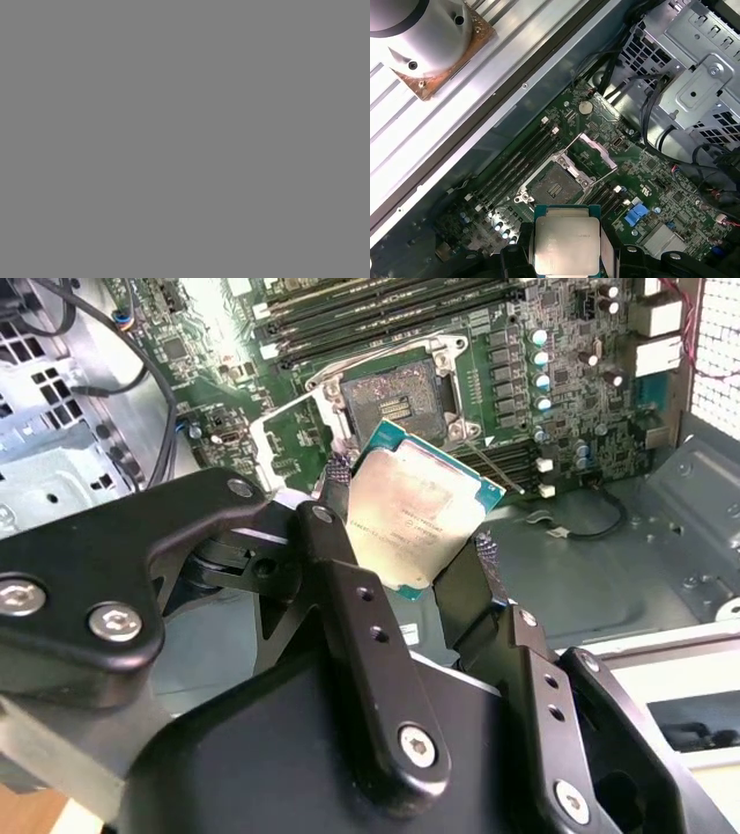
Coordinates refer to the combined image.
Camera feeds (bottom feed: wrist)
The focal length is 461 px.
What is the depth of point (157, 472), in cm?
27.2
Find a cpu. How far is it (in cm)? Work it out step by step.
Position in the image: (418, 513)
Opposite edges: (349, 479), (462, 546)
Apparent span = √((462 − 349)² + (546 − 479)²) = 131 px
Actual span ≈ 4.0 cm
Distance from the camera = focal length × actual span / apparent span = 461 × 4.0 / 131 = 14.1 cm
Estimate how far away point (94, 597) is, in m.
0.065
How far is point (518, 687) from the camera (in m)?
0.090
